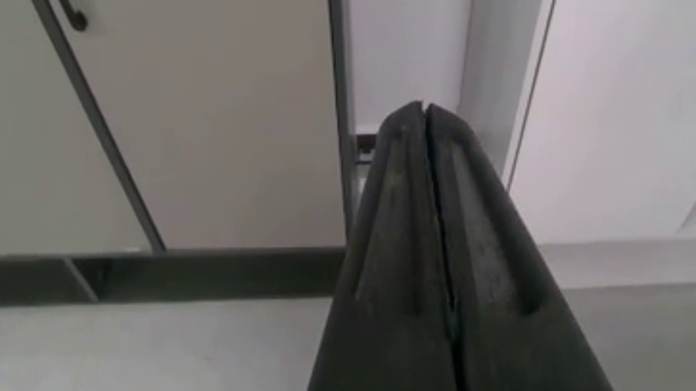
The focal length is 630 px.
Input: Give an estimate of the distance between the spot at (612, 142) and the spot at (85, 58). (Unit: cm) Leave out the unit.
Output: 51.9
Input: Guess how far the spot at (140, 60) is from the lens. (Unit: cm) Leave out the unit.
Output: 55.3
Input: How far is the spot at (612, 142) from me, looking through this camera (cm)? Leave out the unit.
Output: 64.0
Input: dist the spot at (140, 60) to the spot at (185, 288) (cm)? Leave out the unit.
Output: 41.7
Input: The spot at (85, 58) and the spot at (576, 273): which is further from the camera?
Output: spot at (576, 273)
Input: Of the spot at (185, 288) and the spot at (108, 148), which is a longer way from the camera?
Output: spot at (185, 288)
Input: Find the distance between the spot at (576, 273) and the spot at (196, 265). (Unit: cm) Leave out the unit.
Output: 53.6
